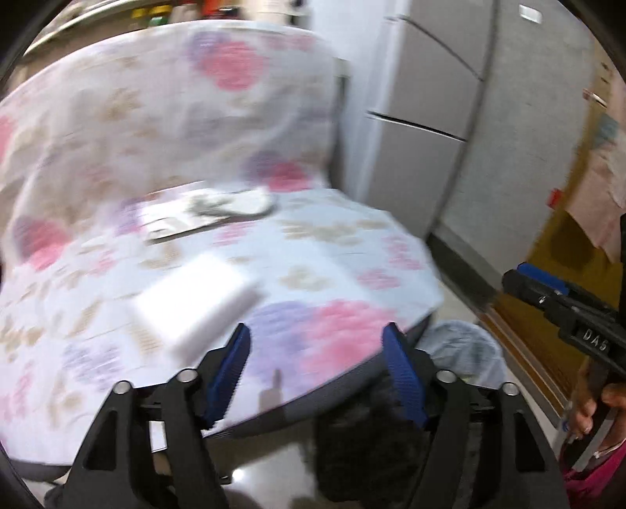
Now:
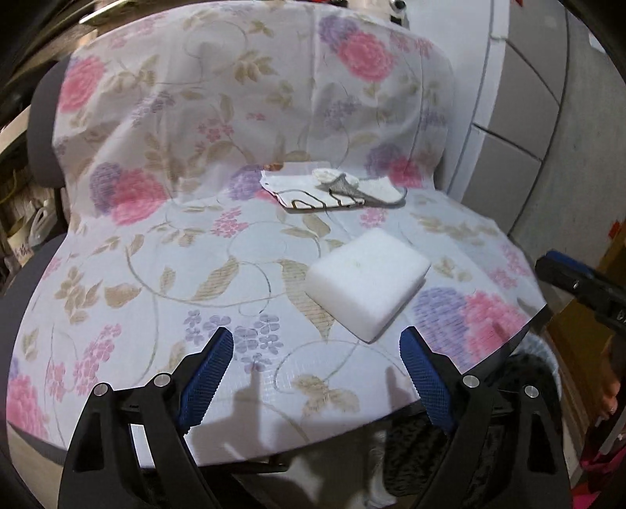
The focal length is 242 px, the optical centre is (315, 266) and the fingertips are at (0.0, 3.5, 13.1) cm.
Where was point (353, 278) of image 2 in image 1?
[160, 308]
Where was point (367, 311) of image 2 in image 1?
[168, 339]
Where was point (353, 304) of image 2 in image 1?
[159, 333]
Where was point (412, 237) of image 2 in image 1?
[267, 248]
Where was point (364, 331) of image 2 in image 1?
[173, 356]
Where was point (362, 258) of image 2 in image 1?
[176, 286]
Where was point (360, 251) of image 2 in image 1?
[176, 279]
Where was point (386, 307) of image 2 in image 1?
[187, 334]
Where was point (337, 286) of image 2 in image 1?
[147, 317]
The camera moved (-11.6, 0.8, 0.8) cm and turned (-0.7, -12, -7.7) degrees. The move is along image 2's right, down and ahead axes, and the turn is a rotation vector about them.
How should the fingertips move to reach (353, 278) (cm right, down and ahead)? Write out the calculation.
In image 1: (160, 308)
Lens distortion: too large to triangulate
Depth ≈ 17.5 cm
Right of the camera = (x - centre x) * depth / focal length = (353 - 315) * 17.5 / 242 = 2.7 cm
Down from the camera = (y - centre y) * depth / focal length = (278 - 266) * 17.5 / 242 = 0.9 cm
From the fingertips = (right, down, depth) - fingertips = (2.7, 0.9, 17.5) - (0.0, 3.5, 13.1) = (2.7, -2.6, 4.4) cm
Between the fingers? no
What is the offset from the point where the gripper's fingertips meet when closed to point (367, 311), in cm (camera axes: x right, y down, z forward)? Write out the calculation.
In image 1: (168, 339)
Lens distortion: too large to triangulate
Depth ≈ 15.8 cm
Right of the camera = (x - centre x) * depth / focal length = (367 - 315) * 15.8 / 242 = 3.4 cm
Down from the camera = (y - centre y) * depth / focal length = (311 - 266) * 15.8 / 242 = 2.9 cm
From the fingertips = (right, down, depth) - fingertips = (3.4, 2.9, 15.8) - (0.0, 3.5, 13.1) = (3.4, -0.6, 2.7) cm
Between the fingers? no
